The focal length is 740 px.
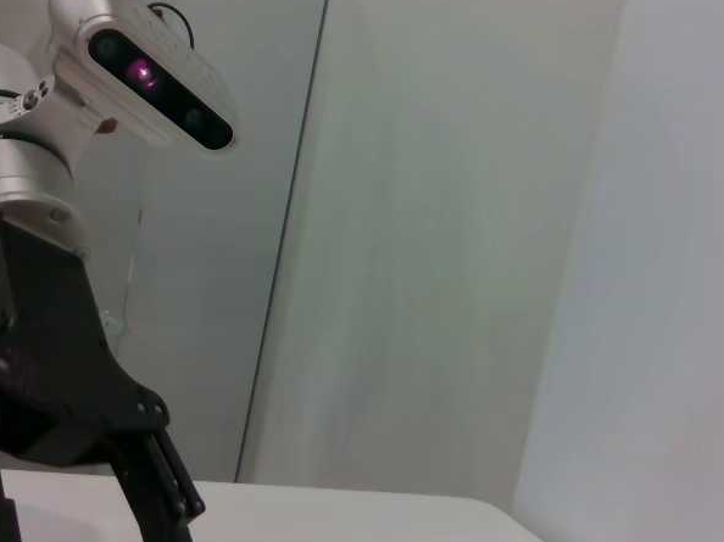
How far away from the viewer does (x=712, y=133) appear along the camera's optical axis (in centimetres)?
59.8

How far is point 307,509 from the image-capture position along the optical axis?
64.3 centimetres

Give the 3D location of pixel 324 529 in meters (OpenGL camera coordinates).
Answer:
(-0.031, -0.213, -0.610)

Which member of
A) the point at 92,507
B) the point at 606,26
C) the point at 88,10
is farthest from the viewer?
the point at 606,26

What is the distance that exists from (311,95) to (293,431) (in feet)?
2.506

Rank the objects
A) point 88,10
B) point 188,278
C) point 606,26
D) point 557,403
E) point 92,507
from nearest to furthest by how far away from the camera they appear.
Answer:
point 88,10 → point 92,507 → point 557,403 → point 606,26 → point 188,278

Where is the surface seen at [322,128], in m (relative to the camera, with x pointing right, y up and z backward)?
(-0.087, 0.313, -1.624)

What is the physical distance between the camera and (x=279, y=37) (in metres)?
1.660

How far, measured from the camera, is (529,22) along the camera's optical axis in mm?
1059

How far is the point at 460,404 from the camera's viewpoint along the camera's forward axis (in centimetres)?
107.8

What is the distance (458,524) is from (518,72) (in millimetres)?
658

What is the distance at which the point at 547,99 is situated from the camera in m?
1.004

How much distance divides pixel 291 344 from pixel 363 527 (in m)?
1.011

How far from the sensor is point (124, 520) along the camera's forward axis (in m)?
0.550

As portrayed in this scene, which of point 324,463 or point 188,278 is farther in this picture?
point 188,278

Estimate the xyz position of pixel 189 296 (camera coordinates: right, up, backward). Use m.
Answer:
(-0.384, -0.057, -1.657)

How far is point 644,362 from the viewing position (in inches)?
24.63

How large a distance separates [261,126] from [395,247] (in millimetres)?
545

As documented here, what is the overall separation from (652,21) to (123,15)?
55.2cm

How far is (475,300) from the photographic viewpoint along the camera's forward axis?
3.548 ft

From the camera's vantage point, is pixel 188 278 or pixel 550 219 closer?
pixel 550 219

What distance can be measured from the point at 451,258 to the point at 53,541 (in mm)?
763

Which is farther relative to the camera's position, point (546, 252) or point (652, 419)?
point (546, 252)
